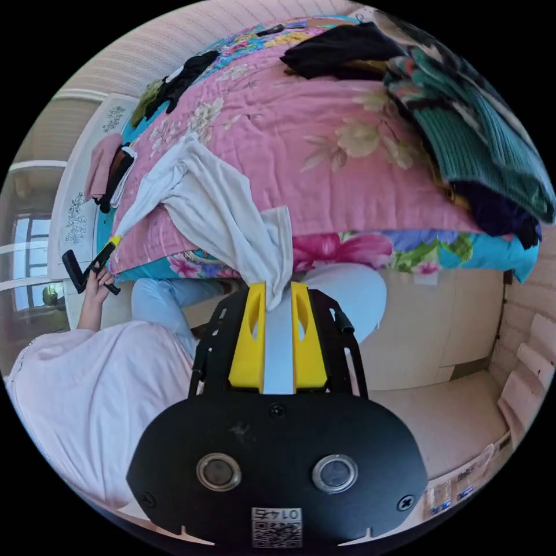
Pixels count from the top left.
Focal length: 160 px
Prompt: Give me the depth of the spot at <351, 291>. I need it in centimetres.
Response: about 20.5 centimetres

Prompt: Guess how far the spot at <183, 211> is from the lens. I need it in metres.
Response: about 0.288 metres

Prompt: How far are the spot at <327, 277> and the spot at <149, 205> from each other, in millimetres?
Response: about 405 millimetres

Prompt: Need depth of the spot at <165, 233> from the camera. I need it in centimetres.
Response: about 32.9 centimetres

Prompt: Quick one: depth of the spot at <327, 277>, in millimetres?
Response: about 232 millimetres

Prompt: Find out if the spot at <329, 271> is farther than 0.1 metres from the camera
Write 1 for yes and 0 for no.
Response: 1

